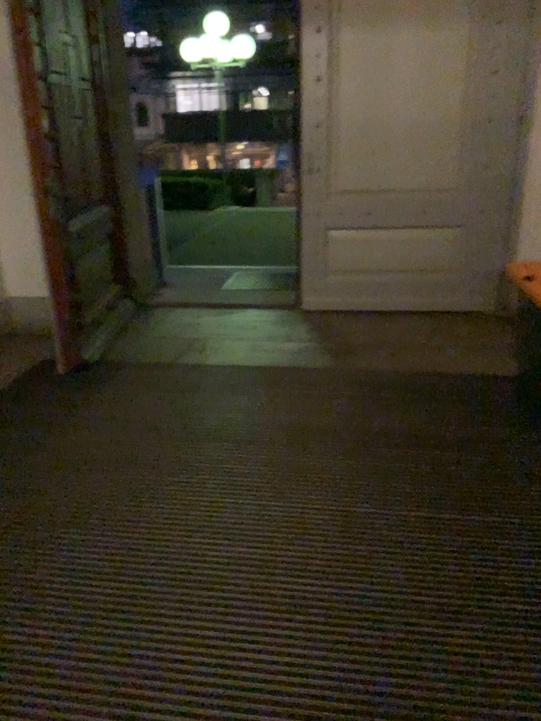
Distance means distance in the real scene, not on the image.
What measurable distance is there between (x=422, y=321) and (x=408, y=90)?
163 centimetres

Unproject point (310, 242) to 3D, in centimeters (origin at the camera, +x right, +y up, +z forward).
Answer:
(31, 85, 465)

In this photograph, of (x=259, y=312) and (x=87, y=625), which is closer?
(x=87, y=625)

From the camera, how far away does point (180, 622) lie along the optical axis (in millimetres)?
1824

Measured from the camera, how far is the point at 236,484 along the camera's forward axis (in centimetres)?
253

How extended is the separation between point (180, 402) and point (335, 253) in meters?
2.00

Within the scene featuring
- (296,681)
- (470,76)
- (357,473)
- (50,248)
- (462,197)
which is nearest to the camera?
(296,681)

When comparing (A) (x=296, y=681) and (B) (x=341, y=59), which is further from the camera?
(B) (x=341, y=59)

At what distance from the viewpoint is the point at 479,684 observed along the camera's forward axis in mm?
1611

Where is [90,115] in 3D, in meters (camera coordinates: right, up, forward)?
(-1.31, 1.73, 4.42)

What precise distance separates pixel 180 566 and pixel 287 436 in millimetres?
985

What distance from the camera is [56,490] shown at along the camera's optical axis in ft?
8.18

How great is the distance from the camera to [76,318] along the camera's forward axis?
13.5 feet

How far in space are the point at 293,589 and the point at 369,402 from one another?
1442 mm

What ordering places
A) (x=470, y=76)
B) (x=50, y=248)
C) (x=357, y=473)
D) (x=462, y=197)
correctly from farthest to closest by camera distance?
1. (x=462, y=197)
2. (x=470, y=76)
3. (x=50, y=248)
4. (x=357, y=473)

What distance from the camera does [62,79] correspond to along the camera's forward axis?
3814mm

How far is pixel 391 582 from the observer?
197 centimetres

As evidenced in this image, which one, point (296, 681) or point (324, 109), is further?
point (324, 109)

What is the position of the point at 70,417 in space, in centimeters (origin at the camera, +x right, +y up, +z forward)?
(-103, -33, 312)

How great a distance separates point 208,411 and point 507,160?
9.00 feet

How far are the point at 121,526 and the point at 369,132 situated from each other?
3312mm

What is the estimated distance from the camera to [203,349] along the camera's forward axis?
400 cm

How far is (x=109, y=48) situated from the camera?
4848 mm
